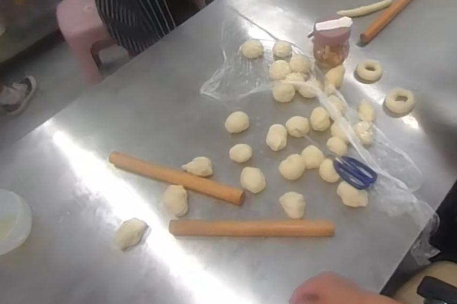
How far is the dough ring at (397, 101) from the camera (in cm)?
81.0
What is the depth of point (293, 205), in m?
0.665
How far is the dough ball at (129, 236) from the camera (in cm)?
67.3
